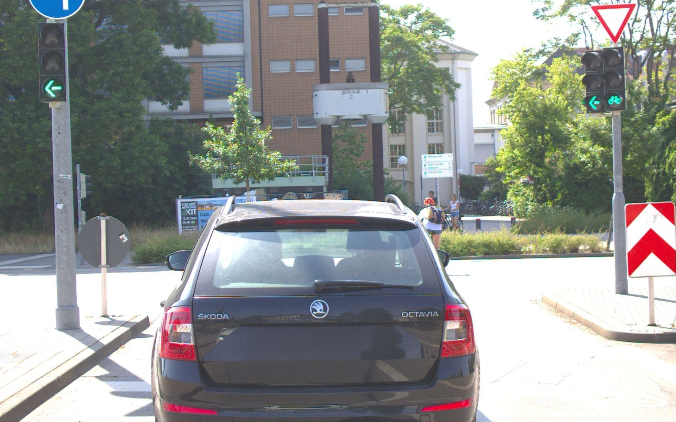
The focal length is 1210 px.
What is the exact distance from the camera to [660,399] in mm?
8869

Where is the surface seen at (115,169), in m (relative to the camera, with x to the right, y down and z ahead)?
(-9.38, -1.57, 51.36)

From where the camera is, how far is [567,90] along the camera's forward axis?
78.3m

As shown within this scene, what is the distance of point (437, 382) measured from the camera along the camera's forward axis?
5609 millimetres

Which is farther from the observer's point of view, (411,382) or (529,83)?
(529,83)

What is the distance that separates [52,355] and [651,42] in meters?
61.6

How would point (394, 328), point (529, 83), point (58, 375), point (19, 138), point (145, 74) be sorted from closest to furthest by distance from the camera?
point (394, 328) → point (58, 375) → point (19, 138) → point (145, 74) → point (529, 83)

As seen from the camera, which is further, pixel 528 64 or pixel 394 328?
pixel 528 64

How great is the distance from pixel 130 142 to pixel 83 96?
3974mm

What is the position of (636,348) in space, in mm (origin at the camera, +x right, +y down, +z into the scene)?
(2928, 1373, 11746)

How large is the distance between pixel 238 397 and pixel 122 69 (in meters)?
47.4

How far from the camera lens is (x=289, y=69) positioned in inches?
3079

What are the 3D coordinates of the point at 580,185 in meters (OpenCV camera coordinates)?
(14.24, -1.22, 70.35)

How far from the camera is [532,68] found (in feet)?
253

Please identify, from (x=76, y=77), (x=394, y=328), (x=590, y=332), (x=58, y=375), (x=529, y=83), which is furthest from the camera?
(x=529, y=83)

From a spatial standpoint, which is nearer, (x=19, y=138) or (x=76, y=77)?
(x=19, y=138)

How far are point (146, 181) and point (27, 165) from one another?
9234mm

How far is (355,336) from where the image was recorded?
18.2ft

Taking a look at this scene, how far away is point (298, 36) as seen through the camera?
256 feet

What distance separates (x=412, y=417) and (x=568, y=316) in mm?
9244

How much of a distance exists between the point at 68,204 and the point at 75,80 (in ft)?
21.9

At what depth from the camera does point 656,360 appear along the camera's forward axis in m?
10.8

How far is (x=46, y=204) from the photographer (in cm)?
6225
